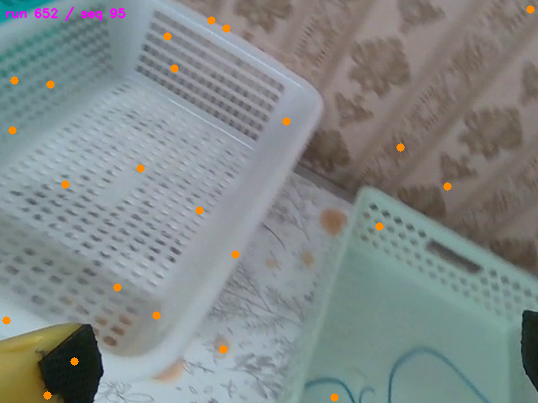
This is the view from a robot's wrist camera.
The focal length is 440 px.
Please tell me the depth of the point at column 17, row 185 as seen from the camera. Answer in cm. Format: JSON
{"value_cm": 40.9}

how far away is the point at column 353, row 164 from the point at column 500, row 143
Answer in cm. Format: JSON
{"value_cm": 17.3}

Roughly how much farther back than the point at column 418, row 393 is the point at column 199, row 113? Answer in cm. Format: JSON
{"value_cm": 10.7}

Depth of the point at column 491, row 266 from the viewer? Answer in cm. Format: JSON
{"value_cm": 45.0}

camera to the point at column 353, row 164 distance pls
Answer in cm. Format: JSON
{"value_cm": 54.8}

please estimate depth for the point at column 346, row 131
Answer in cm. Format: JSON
{"value_cm": 51.9}

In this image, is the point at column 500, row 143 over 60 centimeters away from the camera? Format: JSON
{"value": false}

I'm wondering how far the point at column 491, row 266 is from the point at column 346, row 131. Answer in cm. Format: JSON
{"value_cm": 22.1}

